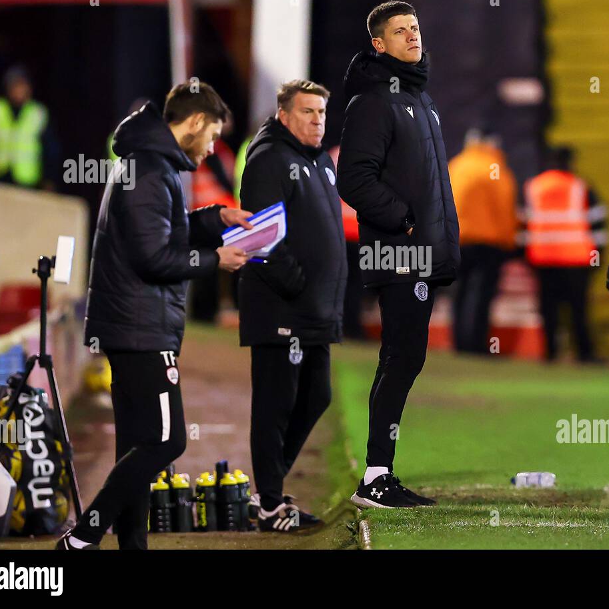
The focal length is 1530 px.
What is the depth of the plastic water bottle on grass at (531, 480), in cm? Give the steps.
Opposite edges: (511, 480), (556, 480)
Actual span: about 22.3 cm
Span in the image = 556 - 511 = 45 px
Depth = focal length * actual span / span in the image = 1530 * 22.3 / 45 = 758.2 cm
